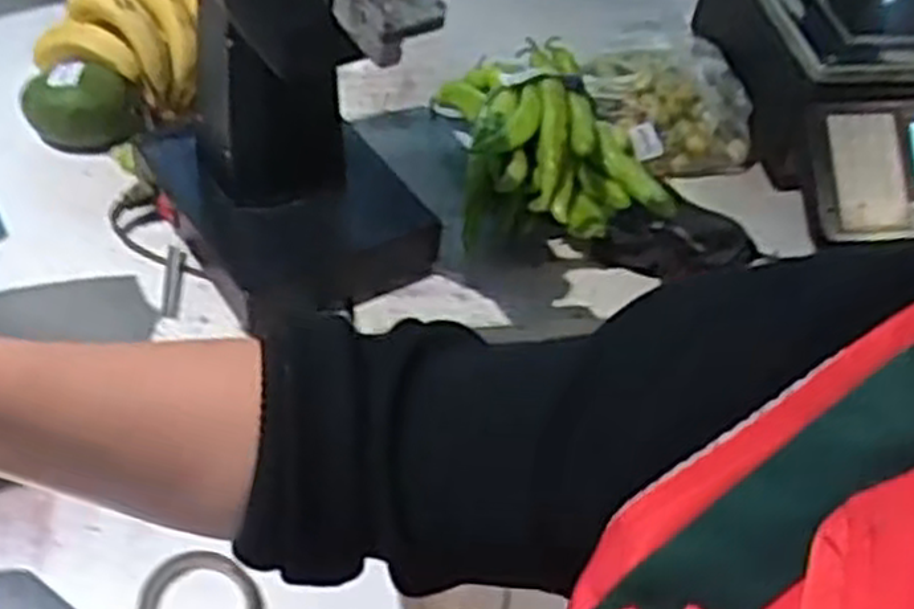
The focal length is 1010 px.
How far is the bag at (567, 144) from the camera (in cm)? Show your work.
Opposite edges: (464, 233), (649, 171)
Physical size ≈ 20.1 cm
Size in the image = √((649 − 464)² + (233 − 171)²) = 195 px
Depth = focal length × physical size / size in the image = 1010 × 20.1 / 195 = 104.1 cm
